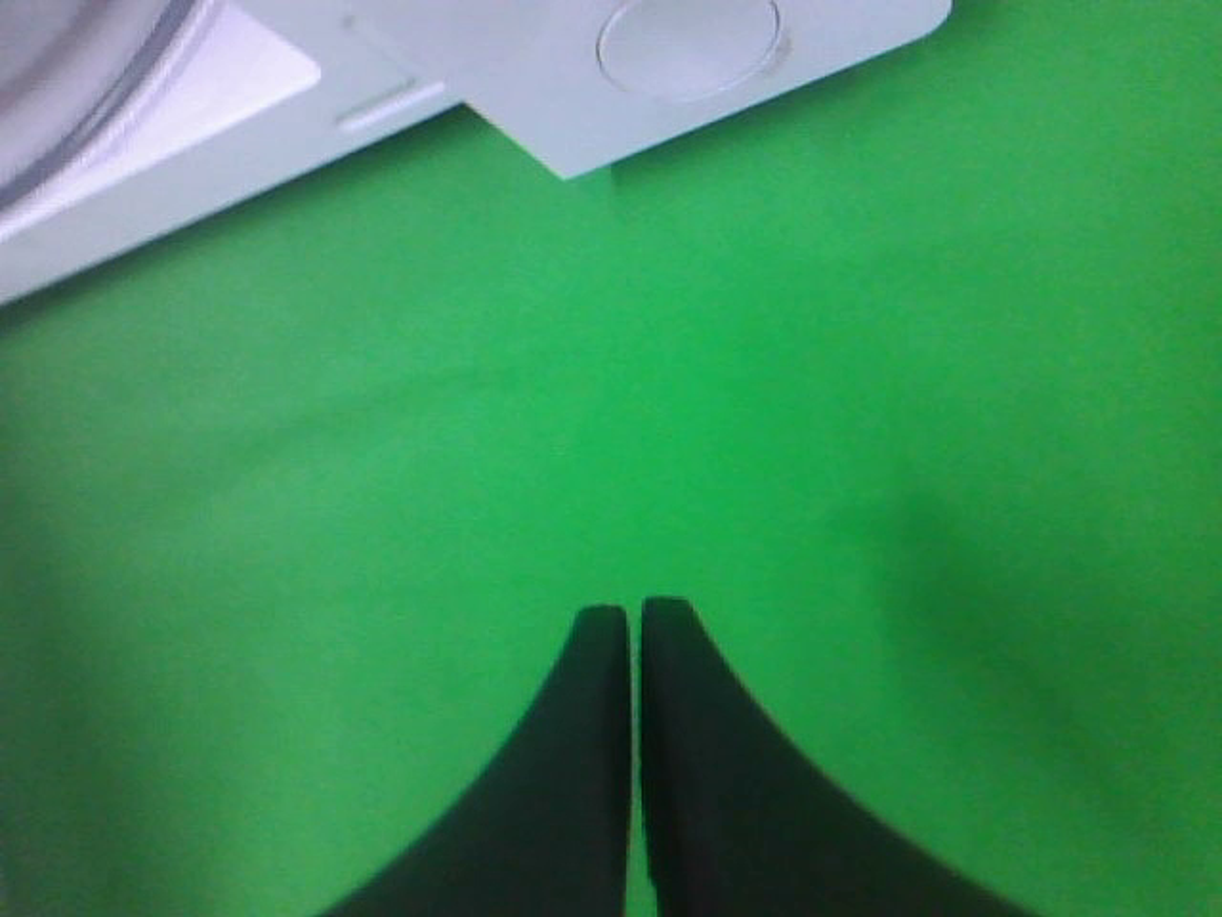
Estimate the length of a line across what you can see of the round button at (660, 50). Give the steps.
Actual size ≈ 3.2 cm
Opposite edges: (598, 50), (774, 50)
Apparent size = 774 − 598 = 176 px
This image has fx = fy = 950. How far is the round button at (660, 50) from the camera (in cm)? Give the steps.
Depth = focal length × actual size / apparent size = 950 × 3.2 / 176 = 17.3 cm
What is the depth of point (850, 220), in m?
0.201
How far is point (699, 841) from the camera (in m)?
0.072
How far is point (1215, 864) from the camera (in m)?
0.153
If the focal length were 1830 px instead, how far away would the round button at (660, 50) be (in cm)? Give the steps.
Depth = focal length × actual size / apparent size = 1830 × 3.2 / 176 = 33.3 cm
